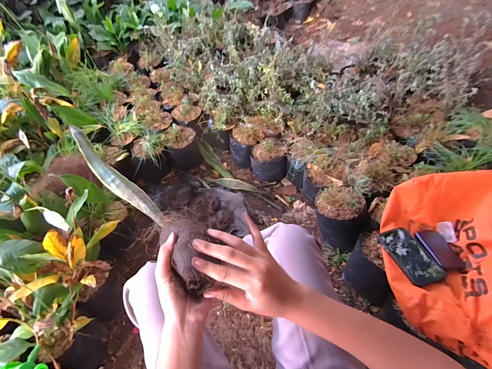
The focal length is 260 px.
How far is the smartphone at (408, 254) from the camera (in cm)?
63.3
